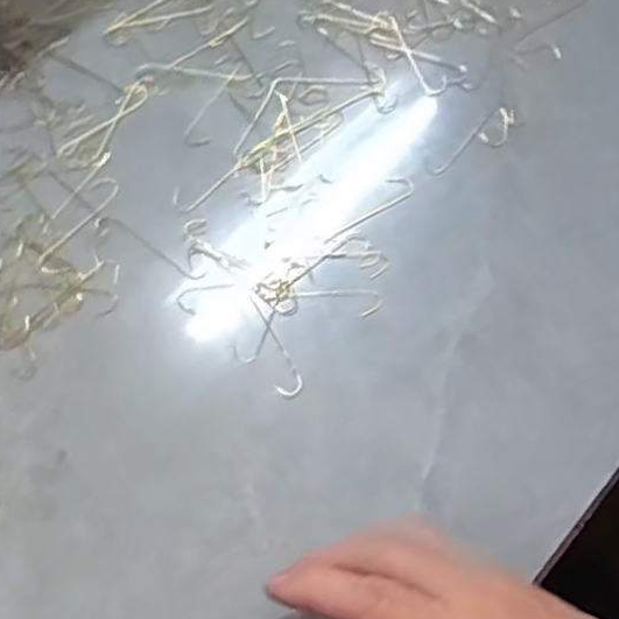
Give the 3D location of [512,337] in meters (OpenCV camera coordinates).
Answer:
(0.100, 0.017, 0.394)

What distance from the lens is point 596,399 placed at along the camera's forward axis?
37.8 centimetres

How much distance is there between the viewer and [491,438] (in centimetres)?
36.6

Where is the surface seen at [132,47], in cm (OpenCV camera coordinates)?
(-10.1, -14.4, 48.4)

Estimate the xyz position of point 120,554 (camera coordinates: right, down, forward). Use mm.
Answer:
(-83, 109, 332)

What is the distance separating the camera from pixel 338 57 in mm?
487

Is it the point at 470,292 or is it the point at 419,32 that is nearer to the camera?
the point at 470,292

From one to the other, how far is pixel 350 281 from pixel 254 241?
5.4 centimetres

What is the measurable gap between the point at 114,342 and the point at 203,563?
11.8 centimetres

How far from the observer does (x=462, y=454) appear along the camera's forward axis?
0.362 metres

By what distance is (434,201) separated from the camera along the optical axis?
1.432 ft

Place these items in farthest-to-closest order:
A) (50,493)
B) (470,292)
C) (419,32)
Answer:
(419,32)
(470,292)
(50,493)

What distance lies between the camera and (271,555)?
0.333 metres

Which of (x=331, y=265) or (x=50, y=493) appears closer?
(x=50, y=493)

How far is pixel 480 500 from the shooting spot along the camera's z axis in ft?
1.144

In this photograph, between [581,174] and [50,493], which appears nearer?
[50,493]

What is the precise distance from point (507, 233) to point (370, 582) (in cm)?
21.9

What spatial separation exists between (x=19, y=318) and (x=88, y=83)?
150 millimetres

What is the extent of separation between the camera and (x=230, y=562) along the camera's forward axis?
1.090ft

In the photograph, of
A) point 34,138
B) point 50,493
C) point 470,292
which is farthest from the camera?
point 34,138

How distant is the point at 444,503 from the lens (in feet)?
1.142

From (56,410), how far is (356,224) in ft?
0.586

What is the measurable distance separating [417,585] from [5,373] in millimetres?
223
